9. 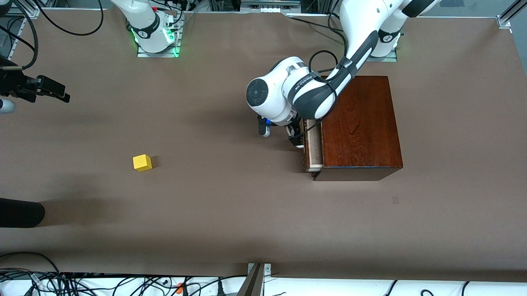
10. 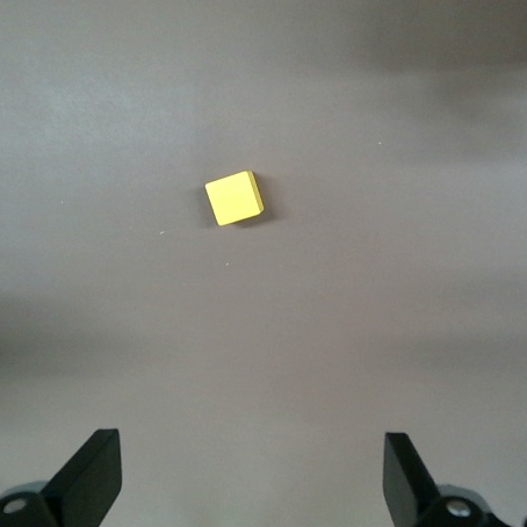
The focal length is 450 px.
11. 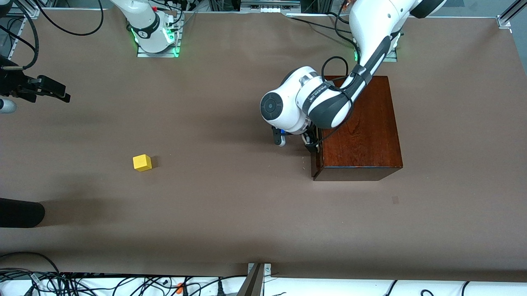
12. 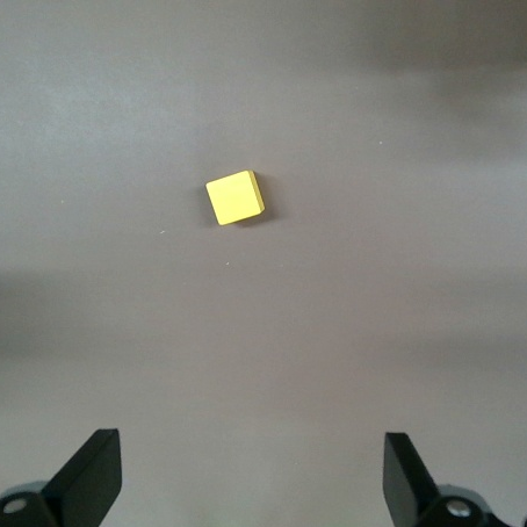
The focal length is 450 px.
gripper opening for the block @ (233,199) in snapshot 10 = 0.056 m
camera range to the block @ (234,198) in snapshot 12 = 0.497 m
